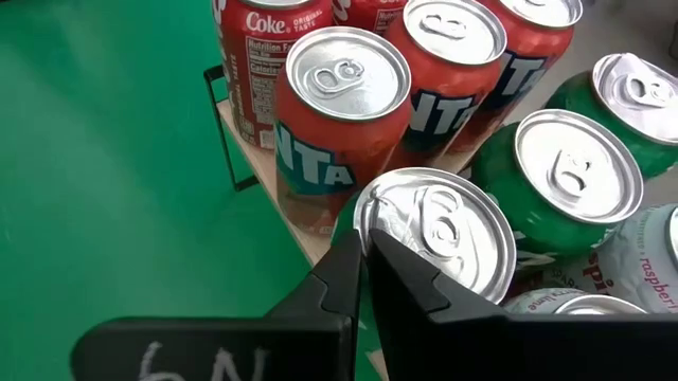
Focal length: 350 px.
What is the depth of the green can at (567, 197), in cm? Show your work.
Real span ≈ 5.8 cm
Edges: (526, 118), (593, 247)
Span in pixels = sqrt((593 - 526)^2 + (247 - 118)^2) = 145 px
Distance from the camera = focal length * real span / span in pixels = 350 * 5.8 / 145 = 14.0 cm
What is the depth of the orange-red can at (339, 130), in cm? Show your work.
Real span ≈ 5.6 cm
Edges: (274, 127), (401, 133)
Span in pixels = sqrt((401 - 274)^2 + (133 - 127)^2) = 127 px
Distance from the camera = focal length * real span / span in pixels = 350 * 5.6 / 127 = 15.4 cm
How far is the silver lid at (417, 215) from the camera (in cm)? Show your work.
Real span ≈ 5.3 cm
Edges: (361, 193), (515, 255)
Span in pixels = sqrt((515 - 361)^2 + (255 - 193)^2) = 166 px
Distance from the camera = focal length * real span / span in pixels = 350 * 5.3 / 166 = 11.2 cm
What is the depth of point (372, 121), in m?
0.138
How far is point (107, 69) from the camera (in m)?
0.464
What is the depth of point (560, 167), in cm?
13.3
